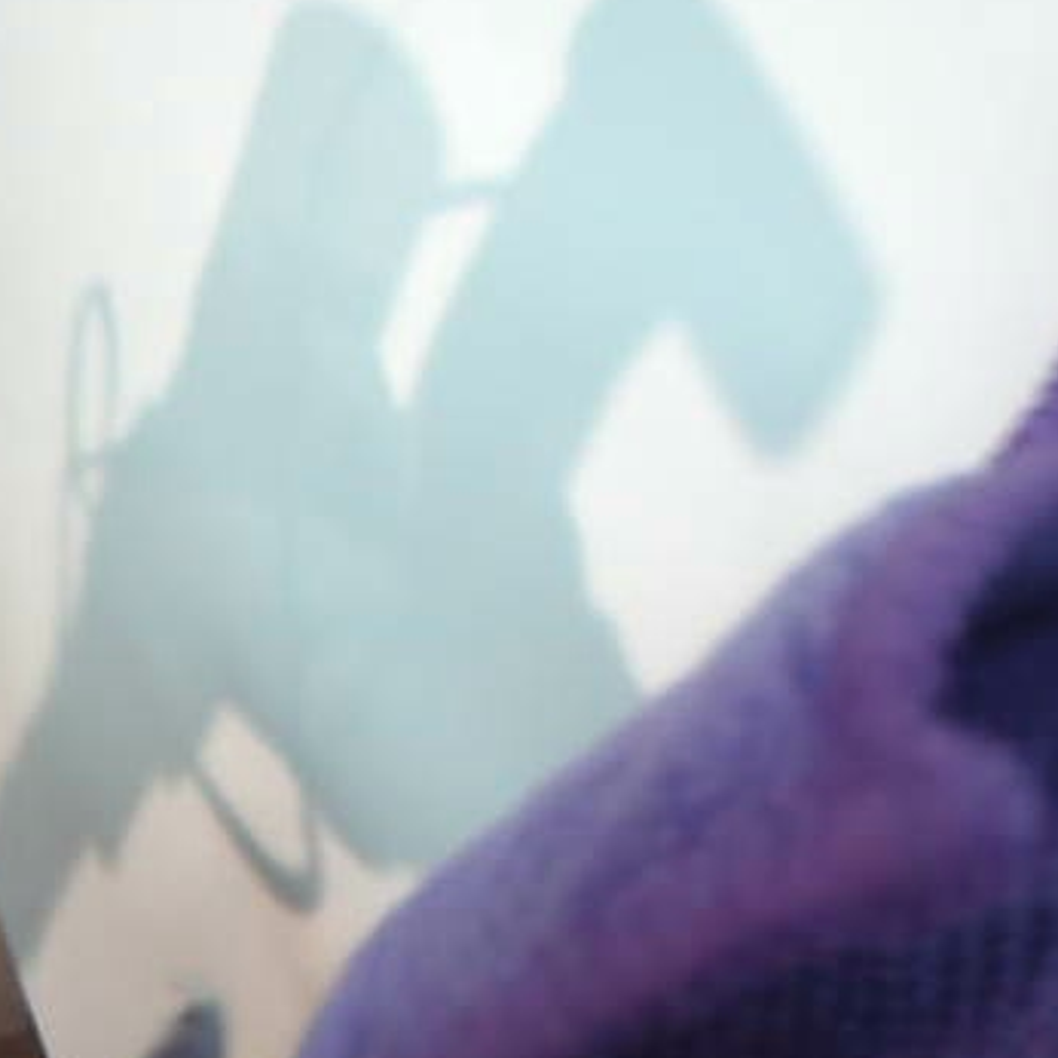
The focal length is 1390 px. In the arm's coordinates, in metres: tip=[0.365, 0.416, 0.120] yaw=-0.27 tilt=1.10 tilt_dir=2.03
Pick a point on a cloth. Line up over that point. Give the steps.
Cloth: at (1007, 879)
Going straight down, the gripper lands at: (891, 934)
Gap right in the picture ≈ 0.012 m
Gap up in the picture ≈ 0.006 m
Picture right, in the arm's axes = (cos(yaw), sin(yaw)) = (cos(-0.27), sin(-0.27)) = (0.964, -0.267)
Picture up, in the arm's axes = (-sin(yaw), cos(yaw)) = (0.267, 0.964)
Move = gap right × picture right + gap up × picture up = 0.012 × (0.964, -0.267) + 0.006 × (0.267, 0.964) = (0.013, 0.003) m
Goal = tip + move = (0.365, 0.416) + (0.013, 0.003) = (0.378, 0.419) m
Distance to move = √(0.013² + 0.003²) = 0.013 m
Lined up to begin with (within 0.02 m)? 0.013 < 0.02, so yes
